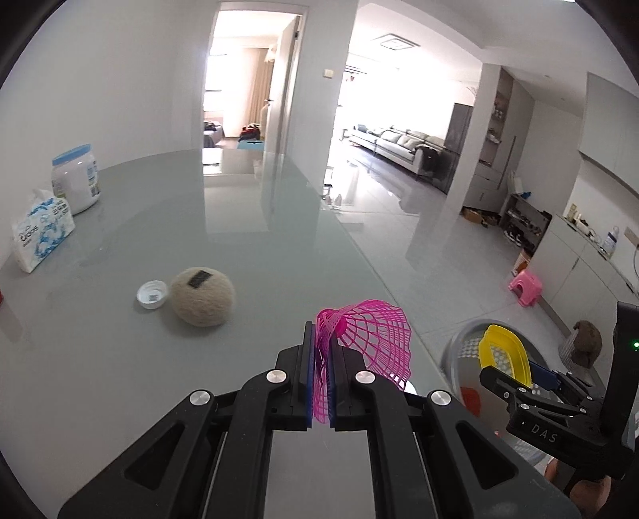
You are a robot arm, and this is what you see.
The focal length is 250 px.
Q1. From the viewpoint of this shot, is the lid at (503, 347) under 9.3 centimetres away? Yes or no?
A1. No

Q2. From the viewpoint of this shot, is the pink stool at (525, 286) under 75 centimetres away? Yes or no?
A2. No

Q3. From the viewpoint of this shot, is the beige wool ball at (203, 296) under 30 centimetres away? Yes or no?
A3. Yes

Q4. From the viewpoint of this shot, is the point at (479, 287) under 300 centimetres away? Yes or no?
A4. Yes

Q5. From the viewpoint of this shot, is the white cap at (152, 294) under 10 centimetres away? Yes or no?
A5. No

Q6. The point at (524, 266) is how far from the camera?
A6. That's 1949 millimetres.

